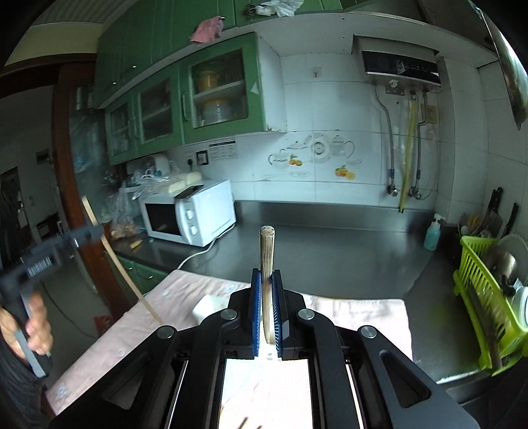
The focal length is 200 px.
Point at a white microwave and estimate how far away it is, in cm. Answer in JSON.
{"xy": [195, 216], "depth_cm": 83.2}
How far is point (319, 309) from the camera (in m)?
0.49
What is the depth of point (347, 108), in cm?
76.5
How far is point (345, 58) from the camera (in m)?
0.65
